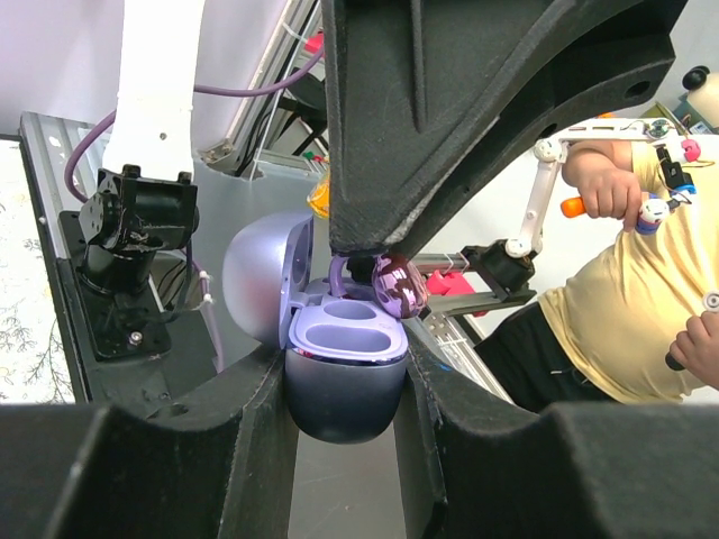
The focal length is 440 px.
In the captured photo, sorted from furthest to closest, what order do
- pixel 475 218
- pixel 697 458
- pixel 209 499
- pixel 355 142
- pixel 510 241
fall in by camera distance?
pixel 475 218 > pixel 510 241 > pixel 355 142 > pixel 209 499 > pixel 697 458

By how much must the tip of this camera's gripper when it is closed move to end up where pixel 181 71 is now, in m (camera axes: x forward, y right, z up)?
(0.217, -0.141, 0.188)

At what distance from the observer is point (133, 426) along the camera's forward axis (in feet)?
0.131

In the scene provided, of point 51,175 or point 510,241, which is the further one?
point 510,241

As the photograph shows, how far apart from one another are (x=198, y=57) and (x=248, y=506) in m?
0.688

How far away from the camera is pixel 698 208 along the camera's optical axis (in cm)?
83.9

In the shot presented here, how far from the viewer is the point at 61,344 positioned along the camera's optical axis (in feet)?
1.282

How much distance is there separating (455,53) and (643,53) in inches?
3.05

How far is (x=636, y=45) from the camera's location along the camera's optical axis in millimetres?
142

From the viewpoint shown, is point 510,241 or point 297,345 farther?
point 510,241

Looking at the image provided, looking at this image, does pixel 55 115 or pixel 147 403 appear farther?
pixel 55 115

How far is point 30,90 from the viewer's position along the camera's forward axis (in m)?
0.557

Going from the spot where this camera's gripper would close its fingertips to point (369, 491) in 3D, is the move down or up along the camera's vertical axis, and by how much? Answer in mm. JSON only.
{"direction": "down", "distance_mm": 209}

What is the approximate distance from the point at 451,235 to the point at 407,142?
7.471 feet

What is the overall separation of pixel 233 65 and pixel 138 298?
1.318 feet

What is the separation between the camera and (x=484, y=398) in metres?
0.081

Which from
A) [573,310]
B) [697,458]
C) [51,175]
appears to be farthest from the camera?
[573,310]

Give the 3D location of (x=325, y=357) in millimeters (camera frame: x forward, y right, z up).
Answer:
(87, -5, -16)

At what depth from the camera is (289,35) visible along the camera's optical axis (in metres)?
0.639

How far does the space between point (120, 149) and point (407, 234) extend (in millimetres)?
326

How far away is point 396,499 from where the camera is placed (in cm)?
46.7

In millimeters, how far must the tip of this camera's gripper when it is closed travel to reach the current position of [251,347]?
384

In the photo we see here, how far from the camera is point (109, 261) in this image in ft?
1.356

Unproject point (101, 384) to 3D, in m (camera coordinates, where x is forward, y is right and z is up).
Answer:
(0.387, -0.221, -0.098)

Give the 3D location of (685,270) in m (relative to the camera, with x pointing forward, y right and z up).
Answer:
(0.842, 0.649, 0.007)

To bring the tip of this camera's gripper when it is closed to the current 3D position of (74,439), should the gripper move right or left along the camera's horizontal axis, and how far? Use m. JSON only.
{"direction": "left", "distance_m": 0.019}

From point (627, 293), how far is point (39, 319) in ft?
3.239
